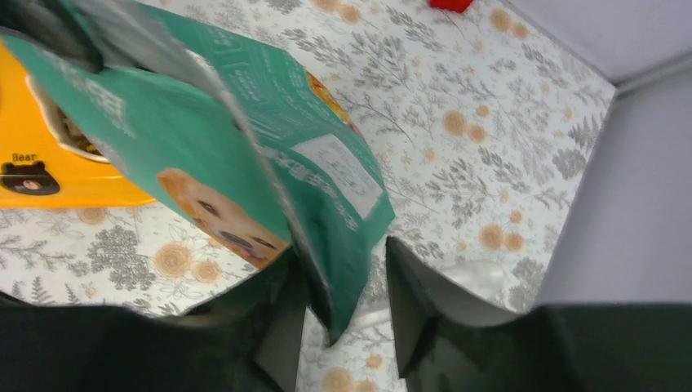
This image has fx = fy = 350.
Query: What's the approach distance from the fingertips to the teal pouch at x=232, y=138? Answer in a sentence.
Result: The teal pouch at x=232, y=138 lies ahead of the gripper tips, along the gripper axis, by 2.3 centimeters.
Query: At what distance from the camera does the yellow feeder at x=56, y=175 appear? Answer in a sentence.
Result: As far as I can tell, the yellow feeder at x=56, y=175 is 36.9 centimeters from the camera.
Query: What direction, left or right, puts the gripper in line with the yellow feeder at x=56, y=175? Answer in a sentence.
Result: With respect to the fingers, the yellow feeder at x=56, y=175 is located on the left.
Query: Which way should I jog the tool to line it up with the teal pouch at x=232, y=138, left or right? Answer in a sentence.
Result: From the hand's current position, the teal pouch at x=232, y=138 is to the left.
